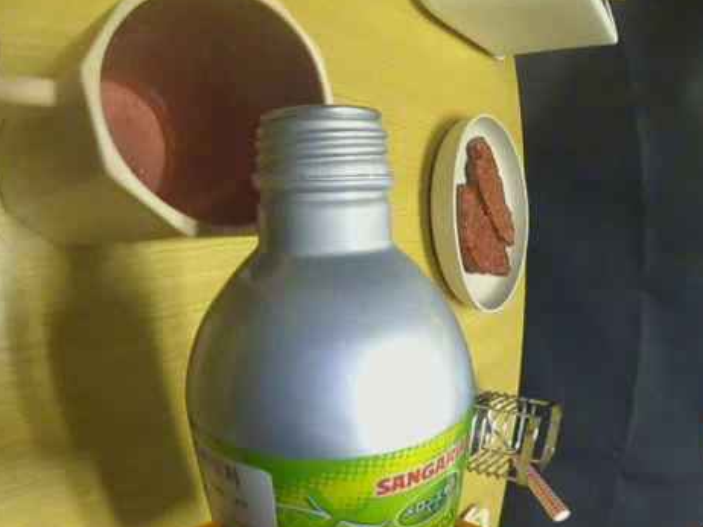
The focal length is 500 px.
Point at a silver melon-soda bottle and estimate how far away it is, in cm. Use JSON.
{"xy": [329, 380], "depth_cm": 8.3}
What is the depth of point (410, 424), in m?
0.087
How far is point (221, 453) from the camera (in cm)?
9.2
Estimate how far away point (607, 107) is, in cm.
58.5
